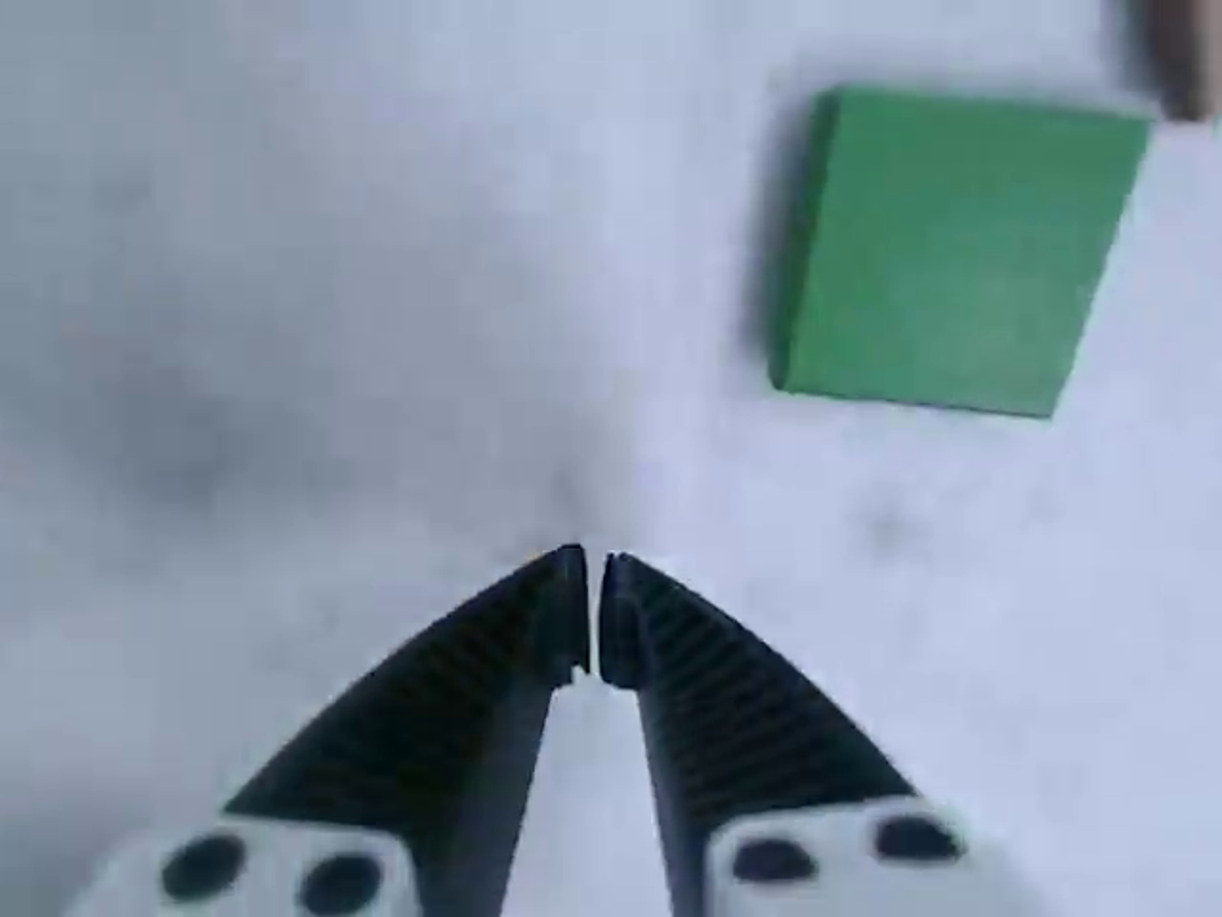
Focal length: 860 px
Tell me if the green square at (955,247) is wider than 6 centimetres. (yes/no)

no

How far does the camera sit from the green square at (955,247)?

~4 inches

